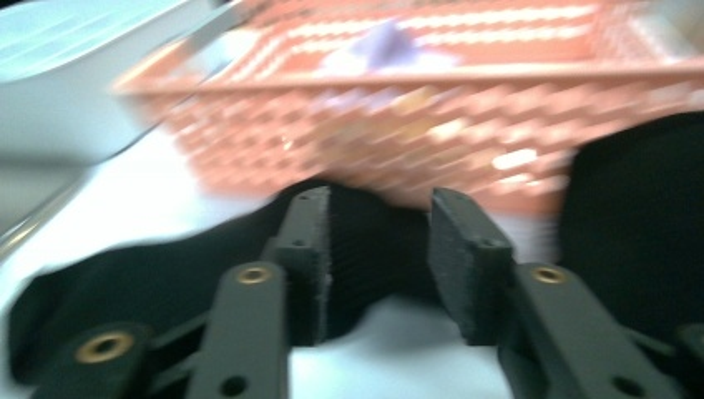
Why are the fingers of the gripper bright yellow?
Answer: They are dark grey, not yellow.
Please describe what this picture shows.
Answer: A dark two-fingered gripper is positioned over a white surface with black, fabric-like items on it, in front of a blurry salmon-coloured basket and a pale container.
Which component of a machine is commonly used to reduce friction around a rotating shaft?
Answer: A bearing.
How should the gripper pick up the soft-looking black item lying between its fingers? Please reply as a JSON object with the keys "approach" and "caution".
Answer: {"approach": "Lower the open fingers around a raised fold, close them gently and lift slowly.", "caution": "Avoid pressing the fingertips hard against the surface beneath."}
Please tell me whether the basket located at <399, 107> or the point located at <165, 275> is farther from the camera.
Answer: the point located at <165, 275>
